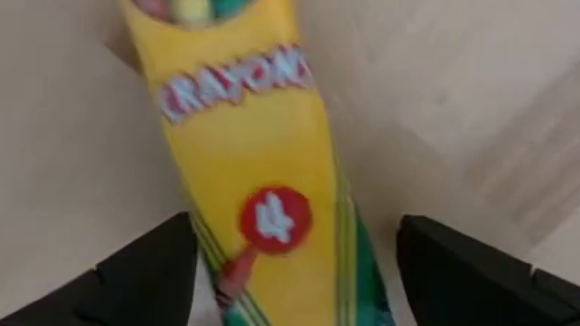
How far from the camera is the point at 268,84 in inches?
3.26

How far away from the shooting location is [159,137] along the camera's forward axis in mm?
108

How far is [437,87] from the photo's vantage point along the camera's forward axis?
107 millimetres

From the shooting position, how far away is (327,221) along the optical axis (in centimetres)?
8.9

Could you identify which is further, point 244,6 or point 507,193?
point 507,193

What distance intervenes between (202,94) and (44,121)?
0.05 m

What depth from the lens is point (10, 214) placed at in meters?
0.11

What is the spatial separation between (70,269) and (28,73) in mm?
51

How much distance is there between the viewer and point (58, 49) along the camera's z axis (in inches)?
4.06

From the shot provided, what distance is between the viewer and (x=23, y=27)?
102mm

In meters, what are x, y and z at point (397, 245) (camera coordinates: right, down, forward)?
(0.025, 0.019, 0.109)

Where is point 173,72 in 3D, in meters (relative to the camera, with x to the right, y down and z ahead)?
(-0.022, -0.017, 0.082)

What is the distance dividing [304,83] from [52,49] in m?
0.06

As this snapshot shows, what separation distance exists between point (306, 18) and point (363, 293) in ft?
0.20

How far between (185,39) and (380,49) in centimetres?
4.6

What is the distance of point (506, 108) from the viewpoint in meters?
0.11

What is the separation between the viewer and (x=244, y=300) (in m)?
0.09

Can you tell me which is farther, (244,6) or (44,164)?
(44,164)

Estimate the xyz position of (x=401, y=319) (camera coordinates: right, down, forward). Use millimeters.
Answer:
(28, 39, 117)

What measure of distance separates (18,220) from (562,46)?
137 mm
